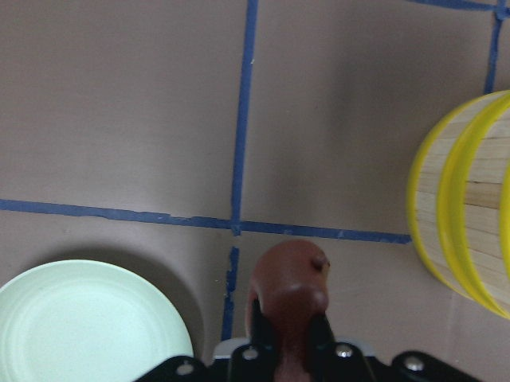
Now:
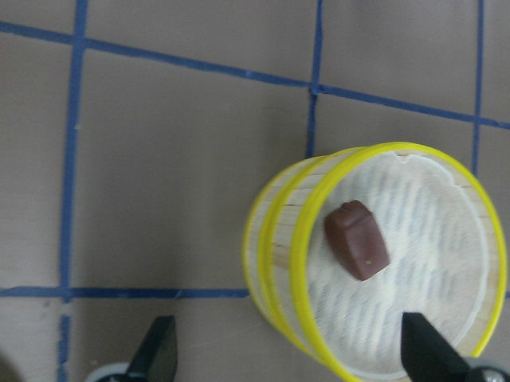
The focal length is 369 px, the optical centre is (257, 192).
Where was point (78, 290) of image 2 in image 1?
[247, 224]
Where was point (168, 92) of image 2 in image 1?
[338, 21]
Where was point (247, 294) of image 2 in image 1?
[409, 240]
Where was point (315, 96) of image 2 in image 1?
[500, 22]
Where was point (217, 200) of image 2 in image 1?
[384, 139]
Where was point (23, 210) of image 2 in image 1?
[200, 144]
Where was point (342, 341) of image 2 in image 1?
out of view
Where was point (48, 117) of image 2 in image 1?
[222, 50]
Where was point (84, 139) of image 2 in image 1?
[255, 73]
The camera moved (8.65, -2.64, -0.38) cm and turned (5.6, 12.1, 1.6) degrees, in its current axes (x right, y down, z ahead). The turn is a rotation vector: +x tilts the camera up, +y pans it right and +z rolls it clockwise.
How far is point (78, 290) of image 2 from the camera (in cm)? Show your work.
Same point in image 1: (247, 224)
Lens distortion: small
Without the rotation = (247, 224) rotated by (-5.6, -12.1, -1.6) degrees = (168, 264)
Parallax in x = 168 - 78 = 90 px
Pixels from centre = 168 - 257 = -89 px
Depth = (focal length · move right - pixels from centre · move ahead) / parallax = (369 · 8.65 - (-89) · (-0.38)) / 90 = (3191.85 - 33.82) / 90 = 3158.03 / 90 = 35.1 cm
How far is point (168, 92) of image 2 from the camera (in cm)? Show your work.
Same point in image 1: (338, 21)
Lens distortion: small
Without the rotation = (338, 21) rotated by (-5.6, -12.1, -1.6) degrees = (253, 65)
Parallax in x = 253 - 168 = 85 px
Pixels from centre = 253 - 257 = -4 px
Depth = (focal length · move right - pixels from centre · move ahead) / parallax = (369 · 8.65 - (-4) · (-0.38)) / 85 = (3191.85 - 1.52) / 85 = 3190.33 / 85 = 37.5 cm
